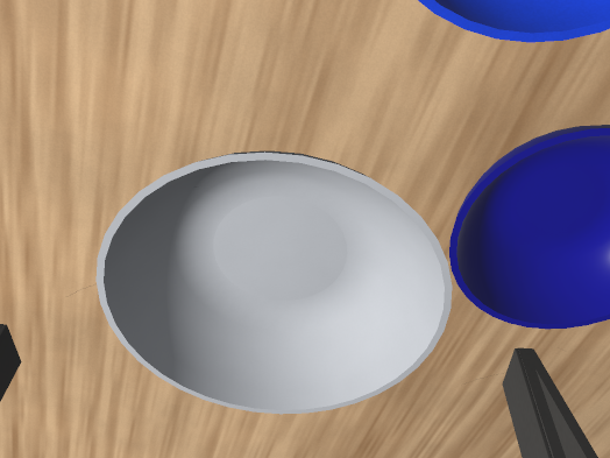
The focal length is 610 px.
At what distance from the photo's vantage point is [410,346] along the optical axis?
27.3 centimetres

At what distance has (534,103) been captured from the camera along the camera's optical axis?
0.236m

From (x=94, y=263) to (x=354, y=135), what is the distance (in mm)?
142

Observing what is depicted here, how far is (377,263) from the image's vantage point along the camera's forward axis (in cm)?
27.7

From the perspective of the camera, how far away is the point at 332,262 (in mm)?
284

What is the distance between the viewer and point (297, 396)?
0.974 ft

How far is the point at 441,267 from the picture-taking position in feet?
0.776

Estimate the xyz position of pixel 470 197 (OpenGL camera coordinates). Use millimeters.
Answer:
(62, 12, -227)

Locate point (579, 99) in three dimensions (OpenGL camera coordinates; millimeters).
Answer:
(107, 50, -234)

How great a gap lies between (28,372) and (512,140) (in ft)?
0.944

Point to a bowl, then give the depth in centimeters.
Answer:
[274, 282], 29.3 centimeters

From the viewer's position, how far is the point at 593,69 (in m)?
0.227

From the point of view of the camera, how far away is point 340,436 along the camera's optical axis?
1.224 feet

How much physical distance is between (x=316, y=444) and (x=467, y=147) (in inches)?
8.71

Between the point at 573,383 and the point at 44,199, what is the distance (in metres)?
0.291
